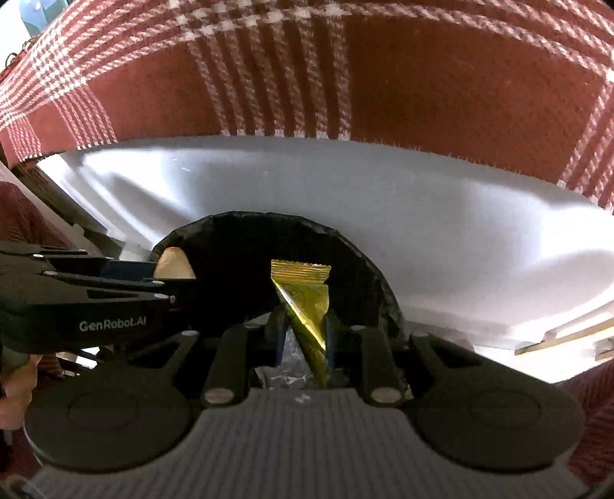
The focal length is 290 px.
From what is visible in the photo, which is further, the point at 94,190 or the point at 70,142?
the point at 94,190

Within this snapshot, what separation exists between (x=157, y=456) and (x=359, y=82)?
14.6cm

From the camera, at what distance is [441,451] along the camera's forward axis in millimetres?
37

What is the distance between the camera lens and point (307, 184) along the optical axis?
279 millimetres

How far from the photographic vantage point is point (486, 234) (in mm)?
239

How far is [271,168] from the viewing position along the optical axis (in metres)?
0.277

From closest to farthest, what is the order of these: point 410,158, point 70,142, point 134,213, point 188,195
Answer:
point 410,158, point 70,142, point 188,195, point 134,213

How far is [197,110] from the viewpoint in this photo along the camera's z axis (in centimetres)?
16.3

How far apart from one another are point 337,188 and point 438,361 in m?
0.220

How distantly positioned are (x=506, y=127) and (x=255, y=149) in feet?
0.705

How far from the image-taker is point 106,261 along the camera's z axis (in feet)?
0.579

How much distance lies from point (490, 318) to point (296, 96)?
0.447 m

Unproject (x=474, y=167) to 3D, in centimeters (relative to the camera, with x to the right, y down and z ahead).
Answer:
(13.1, -5.9, 18.5)

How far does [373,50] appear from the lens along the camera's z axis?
0.096 meters

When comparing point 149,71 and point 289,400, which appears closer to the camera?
point 289,400

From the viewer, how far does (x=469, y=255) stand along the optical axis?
27.8 cm

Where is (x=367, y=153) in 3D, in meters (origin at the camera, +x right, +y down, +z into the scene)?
(0.052, -0.074, 0.218)

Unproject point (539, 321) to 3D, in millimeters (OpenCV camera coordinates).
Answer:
(398, 129, 347)

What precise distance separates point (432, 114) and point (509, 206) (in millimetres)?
149

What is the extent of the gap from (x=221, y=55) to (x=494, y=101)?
13.4 cm

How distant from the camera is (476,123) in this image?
0.104m

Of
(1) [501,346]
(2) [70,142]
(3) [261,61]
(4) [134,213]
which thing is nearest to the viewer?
(3) [261,61]
